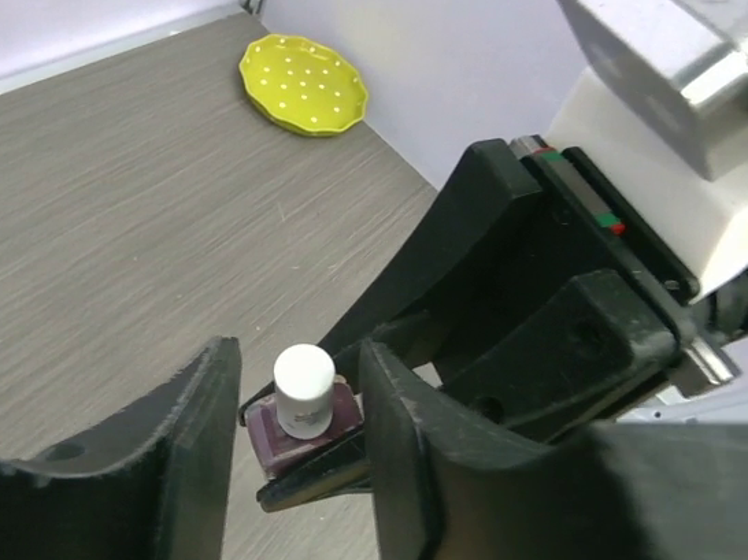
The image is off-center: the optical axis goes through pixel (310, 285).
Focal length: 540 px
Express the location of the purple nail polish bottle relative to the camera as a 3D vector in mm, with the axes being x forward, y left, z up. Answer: (141, 0, -32)
